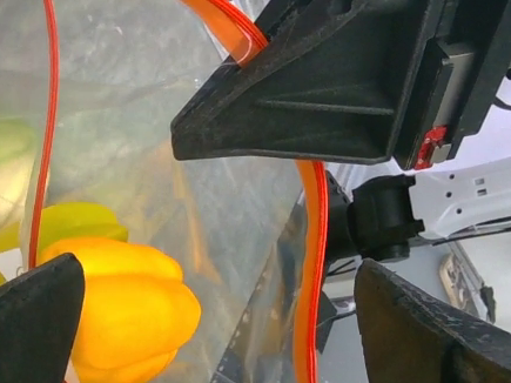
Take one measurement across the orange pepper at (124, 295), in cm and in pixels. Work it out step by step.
Actual size ≈ 7.3 cm
Endpoints: (107, 238), (150, 380)
Apparent size = √((150 - 107)² + (380 - 238)²) = 148 px
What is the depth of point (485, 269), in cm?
109.1
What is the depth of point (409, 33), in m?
0.15
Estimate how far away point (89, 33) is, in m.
0.46
